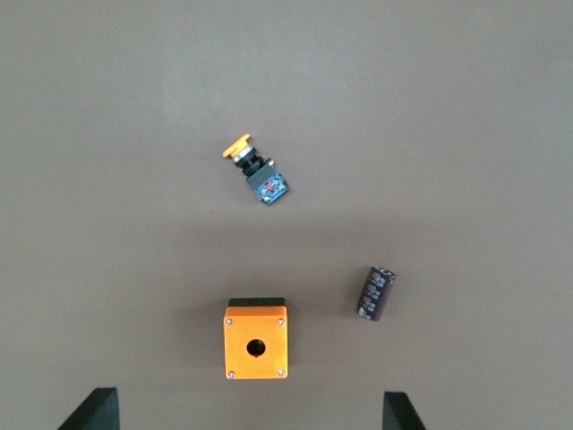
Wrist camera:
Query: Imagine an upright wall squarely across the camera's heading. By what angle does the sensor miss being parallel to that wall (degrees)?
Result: 80
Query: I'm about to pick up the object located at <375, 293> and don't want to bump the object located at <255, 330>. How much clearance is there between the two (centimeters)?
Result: 9.1
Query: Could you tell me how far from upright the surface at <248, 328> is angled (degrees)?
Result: 81
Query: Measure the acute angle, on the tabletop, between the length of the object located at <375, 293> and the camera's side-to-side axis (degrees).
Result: 73
